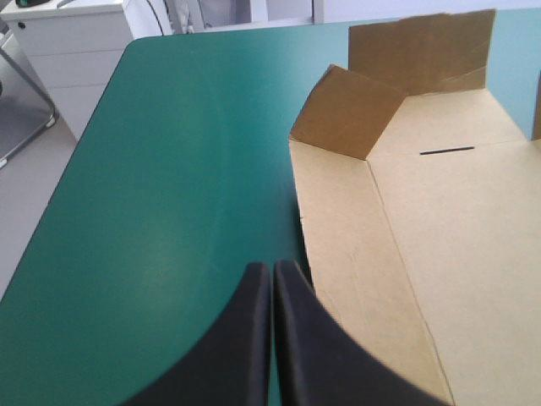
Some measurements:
Please tell me the depth of pixel (493, 131) as seen from the camera. Report lengths in m.
0.446

Camera distance of pixel (187, 57)? Report lengths in m.
0.610

Q: distance between pixel (493, 131) and pixel (67, 174)? Report lengths in m.
0.466

Tell me how far into the scene pixel (67, 174) sits, measured from the camera. Report lengths in m.
0.474

How far is pixel (303, 76) to pixel (187, 57)? Report lengths in m.
0.179

